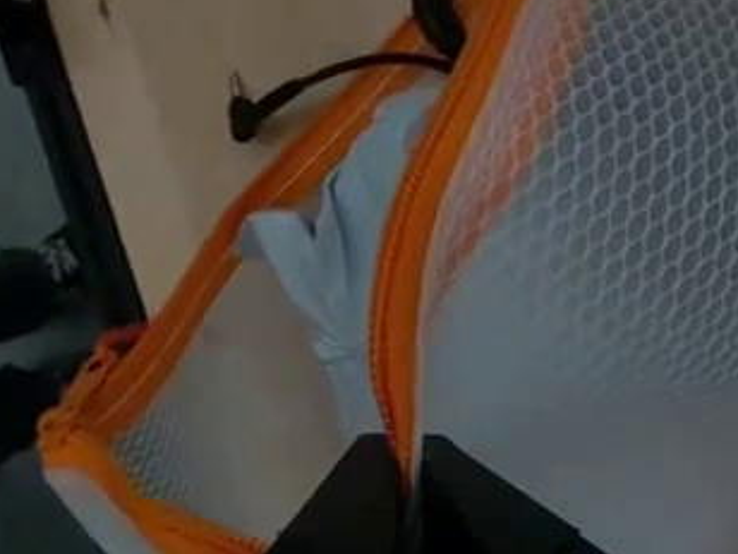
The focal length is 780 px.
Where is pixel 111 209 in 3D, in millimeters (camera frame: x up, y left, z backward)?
(27, 104, -308)

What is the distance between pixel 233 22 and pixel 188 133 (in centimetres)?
4.4

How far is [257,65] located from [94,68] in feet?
0.23

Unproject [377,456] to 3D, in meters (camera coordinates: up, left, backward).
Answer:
(-0.021, -0.001, -0.091)

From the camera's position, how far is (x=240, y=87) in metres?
0.29

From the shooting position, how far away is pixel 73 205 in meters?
0.31

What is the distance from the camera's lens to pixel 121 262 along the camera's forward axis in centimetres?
30.6

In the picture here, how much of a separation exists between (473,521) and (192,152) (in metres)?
0.24

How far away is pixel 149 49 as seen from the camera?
297 mm

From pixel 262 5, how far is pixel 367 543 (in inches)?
9.90

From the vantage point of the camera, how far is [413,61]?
264mm

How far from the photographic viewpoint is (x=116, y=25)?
0.986 feet

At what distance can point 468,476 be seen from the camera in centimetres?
8.6

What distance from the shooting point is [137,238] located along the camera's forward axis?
0.995 feet

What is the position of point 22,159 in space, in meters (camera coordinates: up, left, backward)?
(0.186, 0.550, -1.209)

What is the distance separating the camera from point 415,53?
26.4cm
